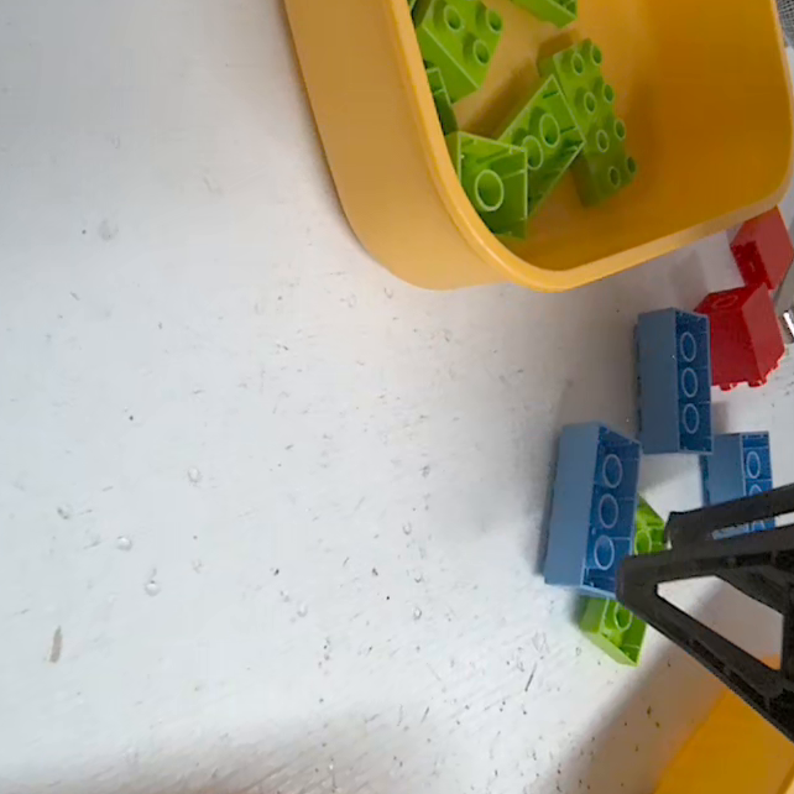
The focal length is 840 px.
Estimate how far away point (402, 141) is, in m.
0.244
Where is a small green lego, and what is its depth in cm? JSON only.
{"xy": [554, 156], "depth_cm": 35.5}
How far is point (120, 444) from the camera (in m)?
0.234
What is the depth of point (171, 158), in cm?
25.0
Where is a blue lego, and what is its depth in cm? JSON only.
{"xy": [669, 335], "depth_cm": 38.8}
